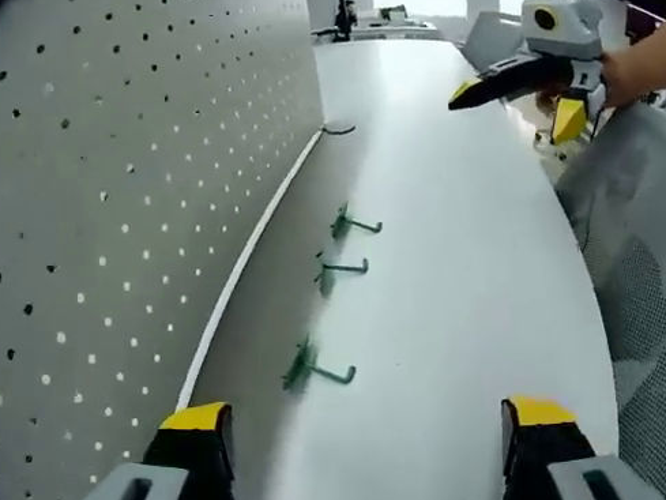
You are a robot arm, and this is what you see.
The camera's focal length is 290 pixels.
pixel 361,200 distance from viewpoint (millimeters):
323
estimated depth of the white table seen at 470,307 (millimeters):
211
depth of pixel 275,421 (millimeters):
177
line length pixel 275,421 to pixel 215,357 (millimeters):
78
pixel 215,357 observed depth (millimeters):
218
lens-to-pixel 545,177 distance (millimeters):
313
